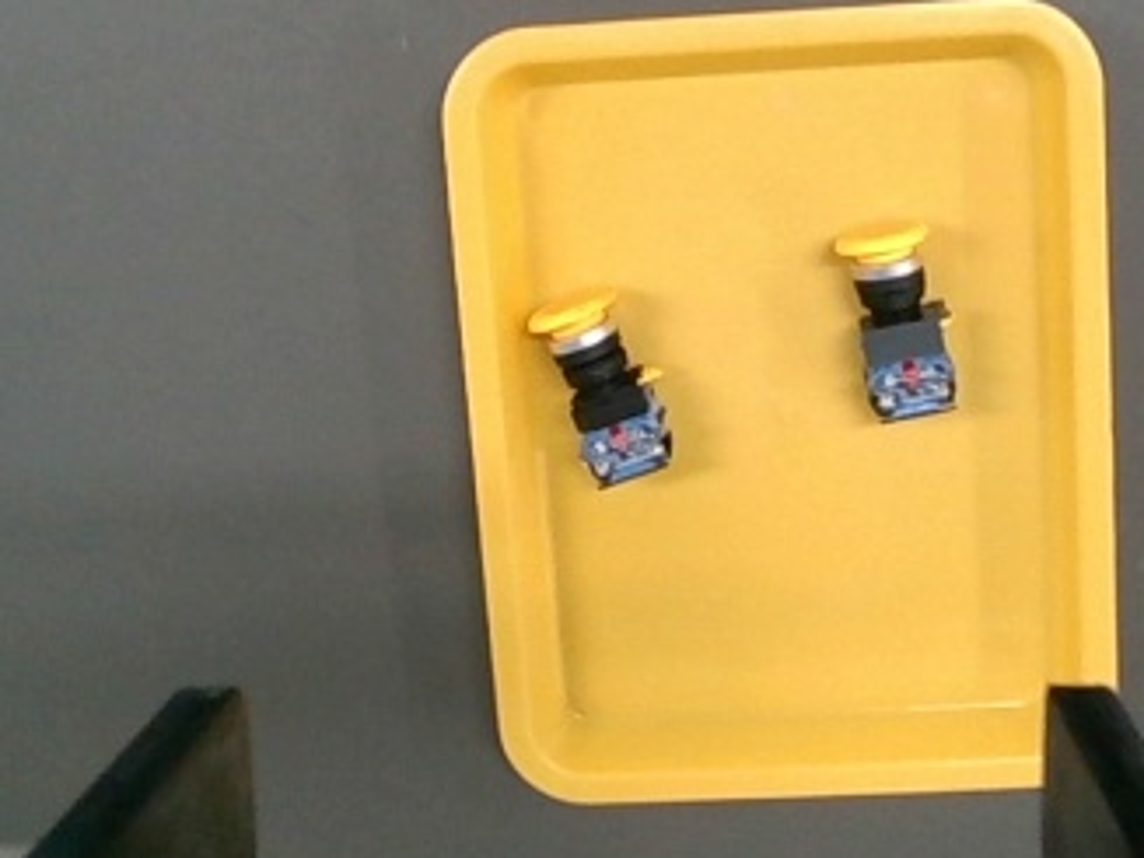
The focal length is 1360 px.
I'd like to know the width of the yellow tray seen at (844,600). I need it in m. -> 0.265 meters
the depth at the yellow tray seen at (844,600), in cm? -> 60.0 centimeters
